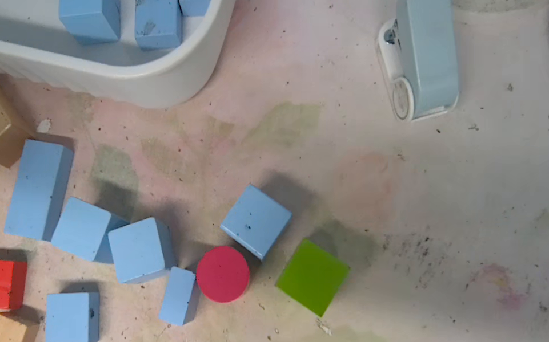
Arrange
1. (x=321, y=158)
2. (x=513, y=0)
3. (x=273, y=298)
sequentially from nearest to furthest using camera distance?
(x=273, y=298) → (x=321, y=158) → (x=513, y=0)

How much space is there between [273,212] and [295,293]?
0.144 feet

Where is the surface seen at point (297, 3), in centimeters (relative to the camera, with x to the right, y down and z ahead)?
(1.2, -10.3, 28.9)

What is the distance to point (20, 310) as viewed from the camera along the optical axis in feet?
0.742

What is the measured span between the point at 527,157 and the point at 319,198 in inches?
4.93

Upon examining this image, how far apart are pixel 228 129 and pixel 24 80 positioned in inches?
6.14

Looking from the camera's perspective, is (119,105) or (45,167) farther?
(119,105)

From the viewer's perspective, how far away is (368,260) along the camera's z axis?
24.4 cm

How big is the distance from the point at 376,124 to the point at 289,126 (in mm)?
55

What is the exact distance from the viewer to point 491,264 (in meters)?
0.245

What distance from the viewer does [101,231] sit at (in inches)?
8.41

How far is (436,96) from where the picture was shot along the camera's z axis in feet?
0.789

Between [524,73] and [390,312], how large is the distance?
0.532 feet

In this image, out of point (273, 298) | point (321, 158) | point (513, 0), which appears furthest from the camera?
point (513, 0)

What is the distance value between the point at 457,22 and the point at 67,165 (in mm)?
270

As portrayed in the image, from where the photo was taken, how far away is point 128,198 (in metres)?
0.249

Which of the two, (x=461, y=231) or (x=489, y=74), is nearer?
(x=461, y=231)

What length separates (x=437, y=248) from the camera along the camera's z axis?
0.247 metres

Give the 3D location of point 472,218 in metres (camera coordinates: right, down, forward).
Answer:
(0.117, 0.029, 0.253)

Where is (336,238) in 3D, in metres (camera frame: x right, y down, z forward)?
(0.037, 0.041, 0.246)

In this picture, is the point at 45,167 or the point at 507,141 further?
the point at 507,141

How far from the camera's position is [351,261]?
0.243 metres

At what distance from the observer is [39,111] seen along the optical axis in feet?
0.866
